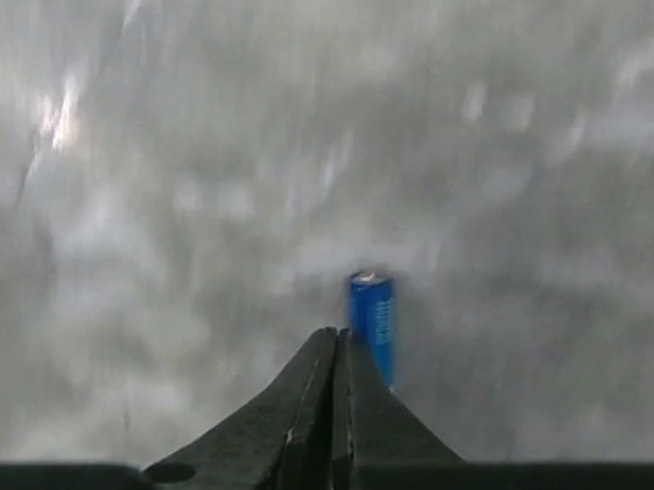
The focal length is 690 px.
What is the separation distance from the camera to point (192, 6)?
143 millimetres

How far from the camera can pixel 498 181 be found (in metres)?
0.15

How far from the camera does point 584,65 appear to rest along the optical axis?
14.4cm

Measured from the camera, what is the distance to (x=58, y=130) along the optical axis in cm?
15.1

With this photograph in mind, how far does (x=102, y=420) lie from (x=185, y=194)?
0.06 m

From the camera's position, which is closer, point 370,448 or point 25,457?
point 370,448

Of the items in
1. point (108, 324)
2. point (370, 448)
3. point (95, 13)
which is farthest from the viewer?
point (108, 324)

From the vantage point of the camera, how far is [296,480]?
0.07 meters

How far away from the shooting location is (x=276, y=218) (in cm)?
15.6

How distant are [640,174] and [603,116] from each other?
0.02 metres

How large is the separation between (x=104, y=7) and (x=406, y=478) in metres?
0.14

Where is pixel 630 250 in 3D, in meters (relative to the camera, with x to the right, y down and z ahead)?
(0.070, 0.001, 0.156)

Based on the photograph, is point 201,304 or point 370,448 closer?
point 370,448

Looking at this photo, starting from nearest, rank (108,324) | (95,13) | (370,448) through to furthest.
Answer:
(370,448) → (95,13) → (108,324)

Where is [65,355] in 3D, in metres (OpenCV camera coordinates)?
(-0.062, 0.027, 0.167)

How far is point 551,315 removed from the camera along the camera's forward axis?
0.529ft

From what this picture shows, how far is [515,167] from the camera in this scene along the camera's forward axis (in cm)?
15.1

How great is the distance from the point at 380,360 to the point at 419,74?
6.5 centimetres

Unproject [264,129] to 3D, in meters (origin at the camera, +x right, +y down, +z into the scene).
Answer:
(-0.013, -0.025, 0.150)

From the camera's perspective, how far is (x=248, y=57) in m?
0.14

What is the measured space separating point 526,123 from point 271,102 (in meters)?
0.06

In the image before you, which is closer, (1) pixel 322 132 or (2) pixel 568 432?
(1) pixel 322 132
